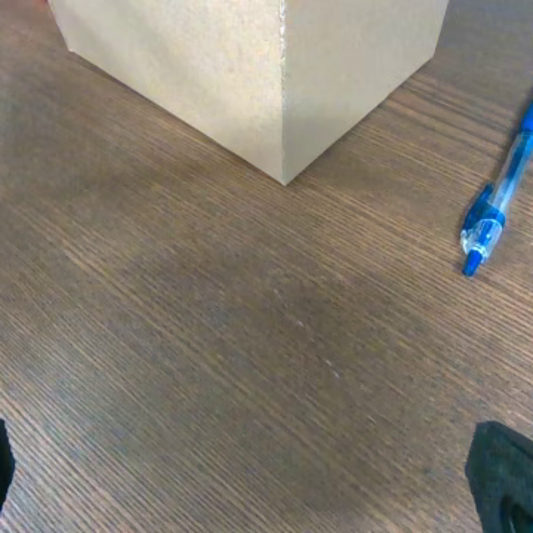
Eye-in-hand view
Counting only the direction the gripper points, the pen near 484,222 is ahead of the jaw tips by 13 centimetres.
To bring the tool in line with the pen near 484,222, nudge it right.
